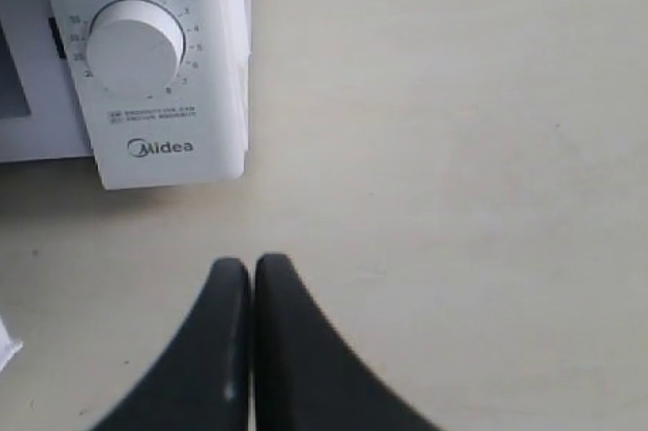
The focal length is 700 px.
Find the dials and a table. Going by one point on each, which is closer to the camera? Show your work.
Dials: pixel (133, 47), depth: about 31.9 cm
Table: pixel (451, 121), depth: about 44.0 cm
Comparison: 31.9 < 44.0
Closer: dials
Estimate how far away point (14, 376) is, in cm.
31.8
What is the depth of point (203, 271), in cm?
35.8
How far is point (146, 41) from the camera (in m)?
0.318
